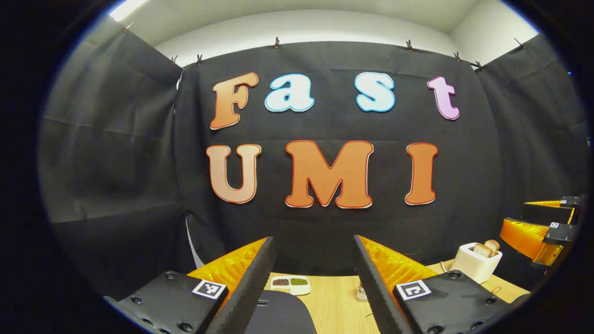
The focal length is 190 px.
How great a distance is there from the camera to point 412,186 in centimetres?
59.6

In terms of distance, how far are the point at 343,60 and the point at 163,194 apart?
121.2cm

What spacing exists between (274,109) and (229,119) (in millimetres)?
254

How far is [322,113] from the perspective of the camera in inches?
29.94

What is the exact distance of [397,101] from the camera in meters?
0.650

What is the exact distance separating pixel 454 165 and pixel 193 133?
1.321 meters

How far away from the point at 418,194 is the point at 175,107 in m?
1.402

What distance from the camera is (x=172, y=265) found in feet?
2.441

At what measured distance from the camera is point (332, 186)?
2.342 ft

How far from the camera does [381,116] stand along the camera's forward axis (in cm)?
67.3

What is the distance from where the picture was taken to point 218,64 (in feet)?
3.038

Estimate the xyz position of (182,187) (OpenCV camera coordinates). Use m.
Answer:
(-0.670, 0.141, 0.931)

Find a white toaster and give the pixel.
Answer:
[477,261]

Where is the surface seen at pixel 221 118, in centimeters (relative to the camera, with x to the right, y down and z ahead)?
(-40.7, -28.5, 89.5)

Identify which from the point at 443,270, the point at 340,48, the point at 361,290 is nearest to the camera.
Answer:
the point at 361,290

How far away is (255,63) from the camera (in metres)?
0.867

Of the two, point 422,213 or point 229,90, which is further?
point 229,90

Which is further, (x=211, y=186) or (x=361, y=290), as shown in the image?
(x=211, y=186)

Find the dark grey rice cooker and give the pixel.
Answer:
(283,322)
